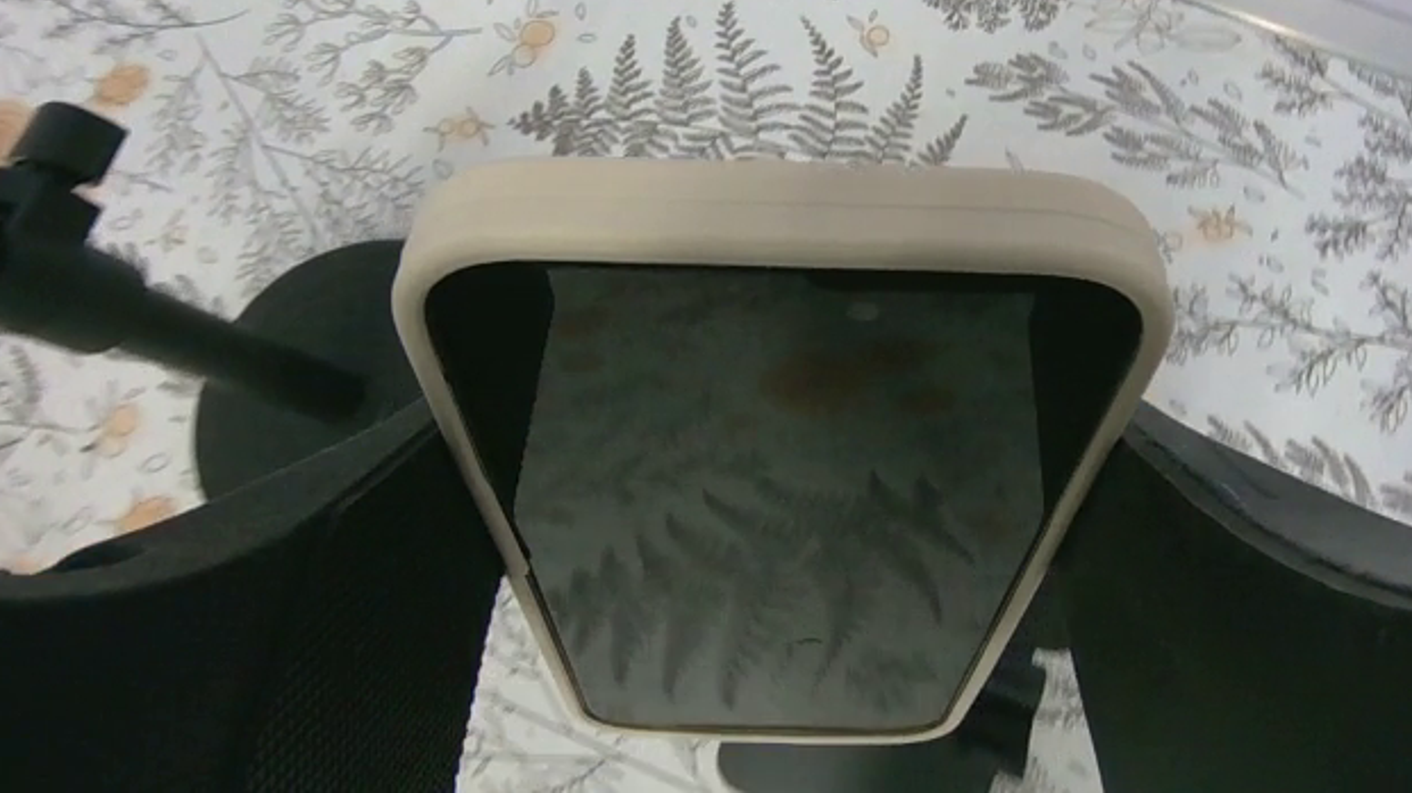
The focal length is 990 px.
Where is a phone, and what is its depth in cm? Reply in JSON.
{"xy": [785, 371], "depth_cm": 9.8}
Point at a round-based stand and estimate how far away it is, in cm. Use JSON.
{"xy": [324, 310], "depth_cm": 31.4}
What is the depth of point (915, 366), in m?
0.096
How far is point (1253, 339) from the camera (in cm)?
29.2
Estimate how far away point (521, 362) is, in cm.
9.6
